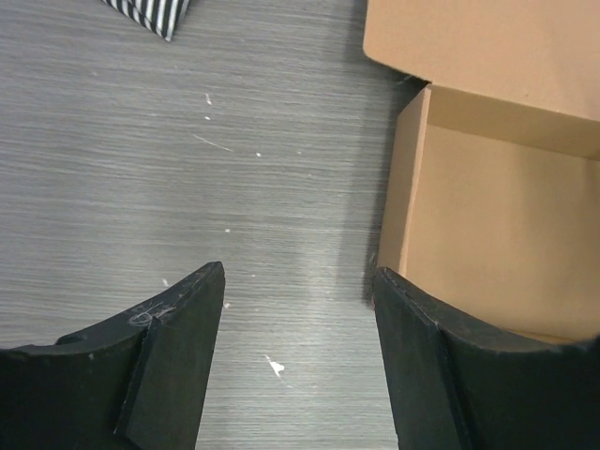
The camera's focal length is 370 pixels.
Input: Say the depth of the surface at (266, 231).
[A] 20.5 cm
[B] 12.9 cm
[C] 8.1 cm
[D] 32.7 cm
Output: D
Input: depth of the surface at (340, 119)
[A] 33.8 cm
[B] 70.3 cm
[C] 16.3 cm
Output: A
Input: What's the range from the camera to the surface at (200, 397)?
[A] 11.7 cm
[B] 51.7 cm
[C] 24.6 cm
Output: A
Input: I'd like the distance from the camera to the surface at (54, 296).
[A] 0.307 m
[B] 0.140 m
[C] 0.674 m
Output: A
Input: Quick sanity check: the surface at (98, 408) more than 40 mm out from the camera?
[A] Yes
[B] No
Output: A
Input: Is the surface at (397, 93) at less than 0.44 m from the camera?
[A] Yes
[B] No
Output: A
